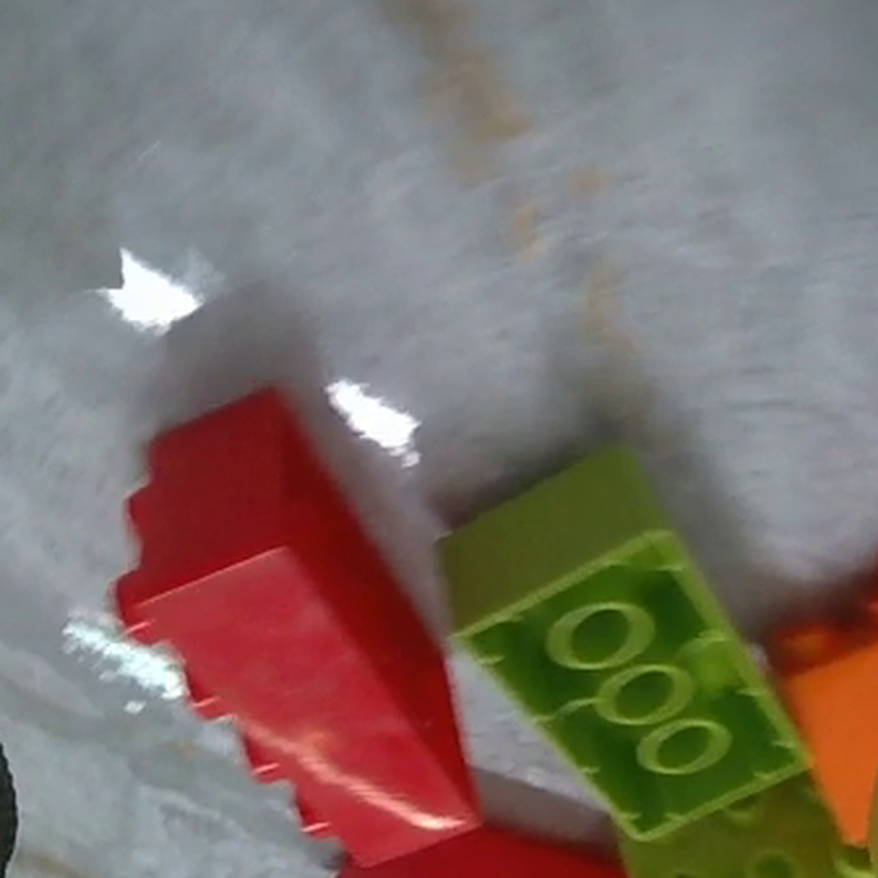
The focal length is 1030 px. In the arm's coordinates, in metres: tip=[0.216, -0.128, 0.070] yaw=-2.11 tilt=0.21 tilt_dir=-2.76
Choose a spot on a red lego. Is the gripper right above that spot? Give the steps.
Red lego: pixel (259, 579)
Going straight down, the gripper lands at: (355, 429)
Gap right in the image ≈ -0.014 m
Gap up in the image ≈ 0.002 m
Image right, in the arm's axes = (cos(yaw), sin(yaw)) = (cos(-2.11), sin(-2.11)) = (-0.513, -0.858)
Image up, in the arm's axes = (-sin(yaw), cos(yaw)) = (0.858, -0.513)
Move = gap right × image right + gap up × image up = -0.014 × (-0.513, -0.858) + 0.002 × (0.858, -0.513) = (0.009, 0.011) m
New position = tip + move = (0.216, -0.128) + (0.009, 0.011) = (0.225, -0.117) m
Length of the move = √(0.009² + 0.011²) = 0.014 m
Lined up (within 0.02 m)? 0.014 < 0.02, so yes
